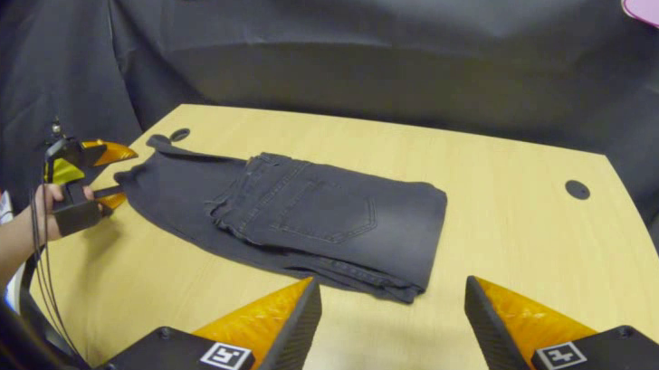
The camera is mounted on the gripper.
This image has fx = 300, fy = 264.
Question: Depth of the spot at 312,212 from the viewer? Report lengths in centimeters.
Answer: roughly 37 centimeters

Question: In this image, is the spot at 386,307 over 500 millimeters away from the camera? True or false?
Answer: false

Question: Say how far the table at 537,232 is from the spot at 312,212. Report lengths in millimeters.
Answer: roughly 329 millimeters

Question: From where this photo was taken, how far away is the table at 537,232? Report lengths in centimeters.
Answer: roughly 35 centimeters

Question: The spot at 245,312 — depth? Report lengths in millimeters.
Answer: roughly 116 millimeters

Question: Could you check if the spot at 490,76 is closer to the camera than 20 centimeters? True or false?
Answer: false

